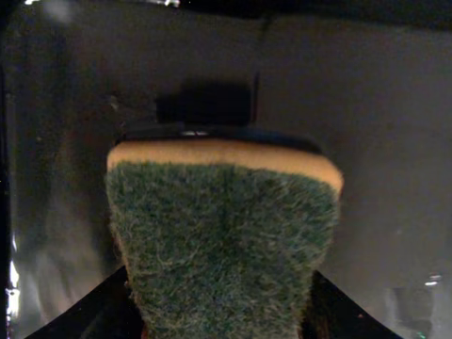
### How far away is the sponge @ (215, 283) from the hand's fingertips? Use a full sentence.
From the end effector fingertips to the sponge @ (215, 283) it is 2.3cm.

